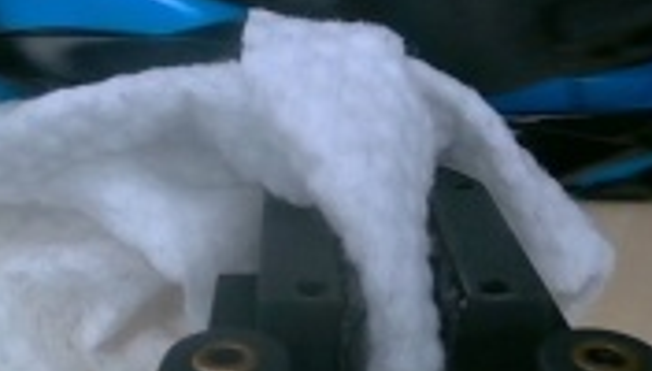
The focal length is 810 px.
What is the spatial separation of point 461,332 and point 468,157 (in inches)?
1.11

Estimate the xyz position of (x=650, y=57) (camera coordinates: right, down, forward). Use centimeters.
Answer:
(3.5, -1.4, 8.9)

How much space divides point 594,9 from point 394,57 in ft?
0.07

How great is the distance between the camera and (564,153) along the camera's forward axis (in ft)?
0.37

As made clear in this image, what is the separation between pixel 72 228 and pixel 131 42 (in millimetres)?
23

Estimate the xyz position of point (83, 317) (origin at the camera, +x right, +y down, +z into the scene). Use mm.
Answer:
(-28, 15, 90)

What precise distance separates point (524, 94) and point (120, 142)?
2.14 inches

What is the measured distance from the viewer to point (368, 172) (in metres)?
0.07

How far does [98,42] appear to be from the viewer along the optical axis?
0.09 meters

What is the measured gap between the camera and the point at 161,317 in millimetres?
91

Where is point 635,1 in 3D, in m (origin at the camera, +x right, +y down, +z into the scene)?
(0.031, -0.018, 0.082)

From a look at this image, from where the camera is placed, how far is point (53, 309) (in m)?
0.09

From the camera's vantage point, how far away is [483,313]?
6.4 centimetres

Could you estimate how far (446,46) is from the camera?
0.267 feet

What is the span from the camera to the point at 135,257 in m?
0.09

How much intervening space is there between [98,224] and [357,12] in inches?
1.49

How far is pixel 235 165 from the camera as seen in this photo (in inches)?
3.18
